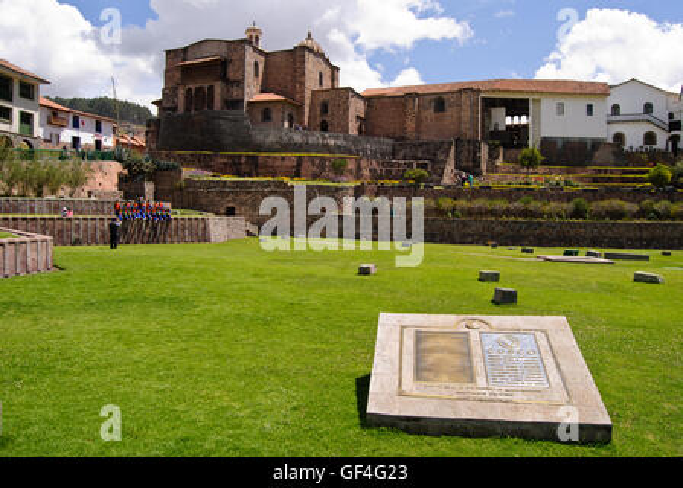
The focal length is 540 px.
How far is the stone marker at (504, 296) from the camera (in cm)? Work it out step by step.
Edges: (493, 296), (517, 296)
True size across the line of sight ≈ 42.0 cm
Apparent size = 517 − 493 = 24 px
Distance from the camera = focal length × true size ÷ apparent size = 540 × 42.0 ÷ 24 = 945.0 cm
